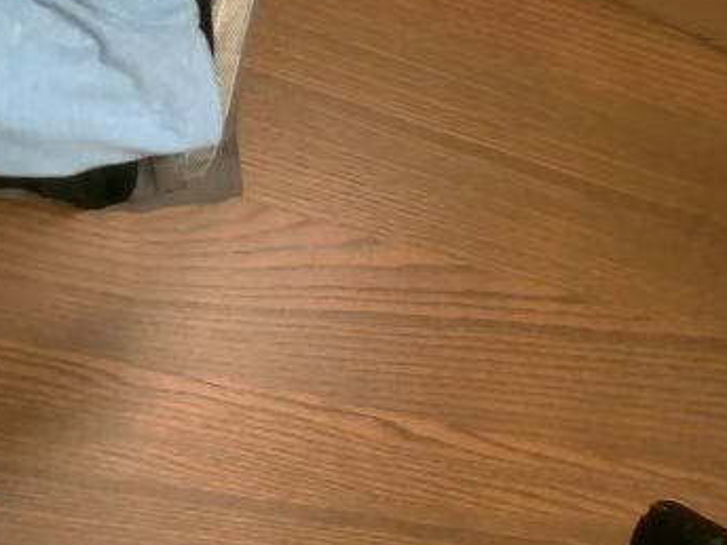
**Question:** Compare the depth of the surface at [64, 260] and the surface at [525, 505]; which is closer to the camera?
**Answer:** surface at [64, 260]

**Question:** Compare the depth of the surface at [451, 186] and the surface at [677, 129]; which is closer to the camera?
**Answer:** surface at [451, 186]

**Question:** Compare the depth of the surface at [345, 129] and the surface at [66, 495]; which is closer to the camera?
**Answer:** surface at [66, 495]

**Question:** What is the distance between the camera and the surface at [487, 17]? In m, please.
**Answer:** 0.548

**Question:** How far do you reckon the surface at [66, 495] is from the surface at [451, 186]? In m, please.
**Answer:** 0.339

